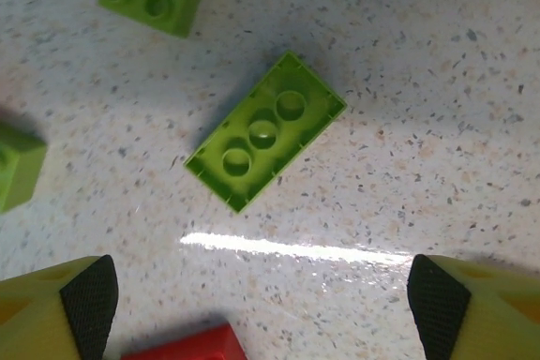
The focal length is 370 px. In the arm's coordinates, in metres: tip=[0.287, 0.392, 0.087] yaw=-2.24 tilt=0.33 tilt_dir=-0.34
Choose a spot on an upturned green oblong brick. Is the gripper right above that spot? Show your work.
Upturned green oblong brick: at (265, 130)
Spot straight below the gripper: (279, 193)
Gap right in the picture ≈ -0.004 m
Gap up in the picture ≈ 0.030 m
Picture right, in the arm's axes = (cos(yaw), sin(yaw)) = (cos(-2.24), sin(-2.24)) = (-0.620, -0.784)
Picture up, in the arm's axes = (-sin(yaw), cos(yaw)) = (0.784, -0.620)
Move = gap right × picture right + gap up × picture up = -0.004 × (-0.620, -0.784) + 0.030 × (0.784, -0.620) = (0.026, -0.015) m
Goal = tip + move = (0.287, 0.392) + (0.026, -0.015) = (0.313, 0.377) m
Length of the move = √(0.026² + (-0.015)²) = 0.030 m
Lined up (within 0.02 m)? 0.030 ≥ 0.02, so no
